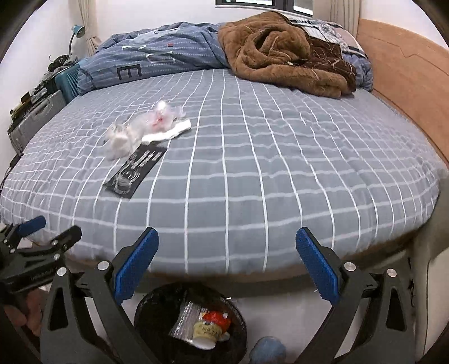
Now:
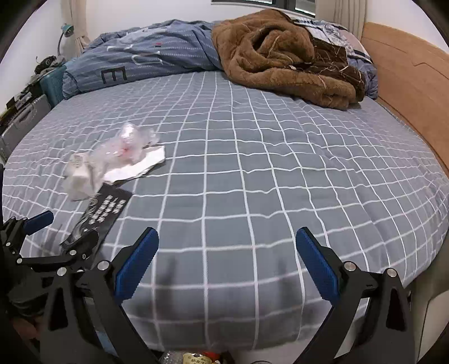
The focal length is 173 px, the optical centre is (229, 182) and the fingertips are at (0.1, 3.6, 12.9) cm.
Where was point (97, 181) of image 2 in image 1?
[134, 143]
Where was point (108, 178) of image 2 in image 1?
[145, 139]
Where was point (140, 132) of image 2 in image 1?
[171, 108]
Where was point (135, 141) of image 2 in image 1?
[168, 113]
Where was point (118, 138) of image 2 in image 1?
[153, 112]
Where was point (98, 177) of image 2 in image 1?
[135, 141]
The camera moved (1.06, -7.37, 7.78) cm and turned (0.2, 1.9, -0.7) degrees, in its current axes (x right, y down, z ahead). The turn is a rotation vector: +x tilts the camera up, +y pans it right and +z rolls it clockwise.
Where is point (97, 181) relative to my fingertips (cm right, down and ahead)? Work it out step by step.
Same point in image 1: (134, 143)
Lens distortion: too large to triangulate
Depth by eye ≈ 20.3 cm
Right of the camera ≈ -19.7 cm
Down from the camera ≈ -0.2 cm
Offset = (right, down, depth) − fingertips = (-19.7, -0.2, 20.3) − (0.1, 3.6, 12.9) = (-19.8, -3.8, 7.4) cm
Between the fingers? no
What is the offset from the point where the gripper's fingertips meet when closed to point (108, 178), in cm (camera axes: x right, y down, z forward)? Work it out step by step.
Same point in image 1: (145, 139)
Lens distortion: too large to triangulate
Depth by eye ≈ 21.0 cm
Right of the camera ≈ -17.8 cm
Down from the camera ≈ -0.6 cm
Offset = (right, down, depth) − fingertips = (-17.8, -0.6, 21.0) − (0.1, 3.6, 12.9) = (-17.9, -4.2, 8.1) cm
Between the fingers? no
